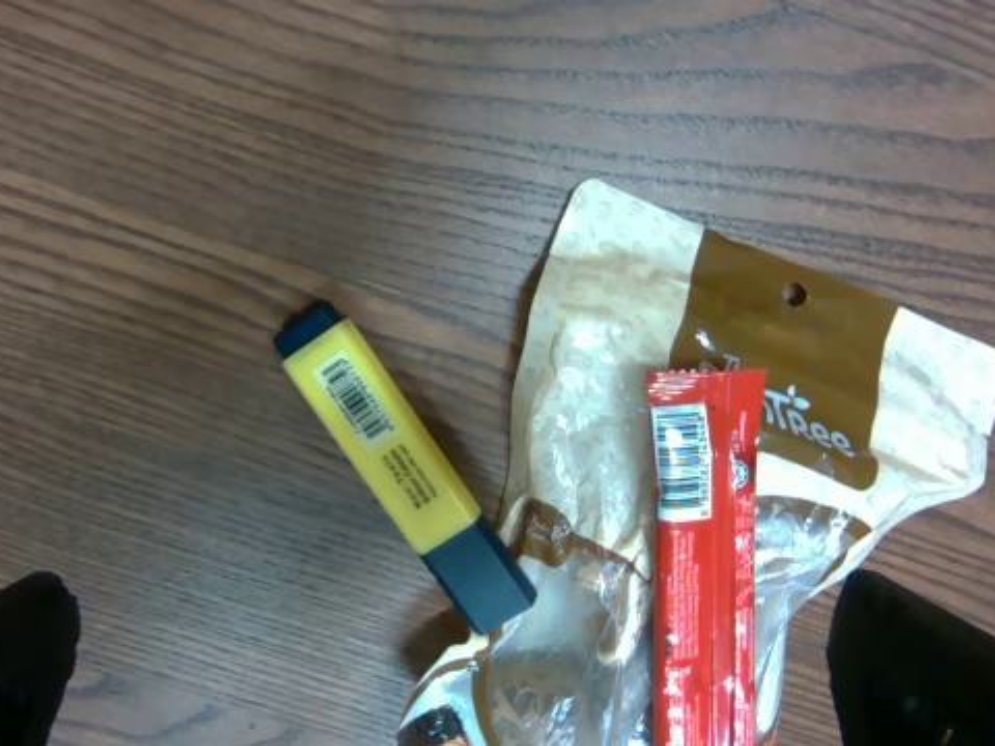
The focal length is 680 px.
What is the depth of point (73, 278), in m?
0.212
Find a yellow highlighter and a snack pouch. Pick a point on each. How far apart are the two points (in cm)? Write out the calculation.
Yellow highlighter: at (334, 369), depth ~ 20.4 cm
Snack pouch: at (662, 297), depth ~ 20.3 cm
Offset in the image plane ~ 10.1 cm
Depth offset = 20.4 - 20.3 = 0.1 cm
Distance = sqrt(offset in the image plane**2 + depth offset**2) = sqrt(10.1**2 + 0.1**2) = 10.1 cm
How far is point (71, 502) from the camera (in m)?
0.228
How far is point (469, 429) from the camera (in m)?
0.225
